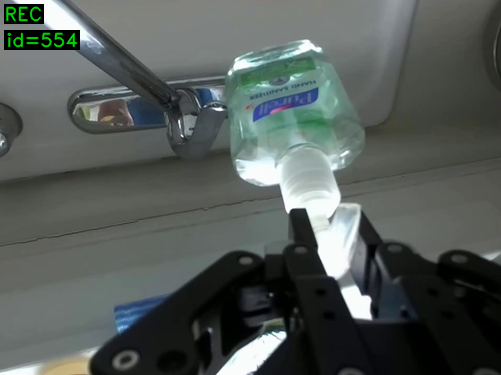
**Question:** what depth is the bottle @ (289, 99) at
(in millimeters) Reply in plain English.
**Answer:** Close to 205 millimetres.

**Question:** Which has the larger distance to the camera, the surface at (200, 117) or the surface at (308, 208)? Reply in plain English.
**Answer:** The surface at (200, 117) sits farther back.

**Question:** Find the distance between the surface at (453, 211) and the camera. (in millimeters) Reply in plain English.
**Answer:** 494 millimetres or so.

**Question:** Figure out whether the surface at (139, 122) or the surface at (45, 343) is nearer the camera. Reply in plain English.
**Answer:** It looks like the surface at (45, 343) is nearer.

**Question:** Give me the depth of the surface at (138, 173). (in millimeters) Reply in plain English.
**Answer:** Roughly 510 millimetres from the viewpoint.

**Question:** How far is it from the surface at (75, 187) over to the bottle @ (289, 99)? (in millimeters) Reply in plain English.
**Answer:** approx 379 millimetres

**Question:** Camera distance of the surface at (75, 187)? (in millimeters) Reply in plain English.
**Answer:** I'd estimate 492 millimetres.

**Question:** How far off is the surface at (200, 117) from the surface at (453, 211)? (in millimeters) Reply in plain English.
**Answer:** Roughly 365 millimetres.

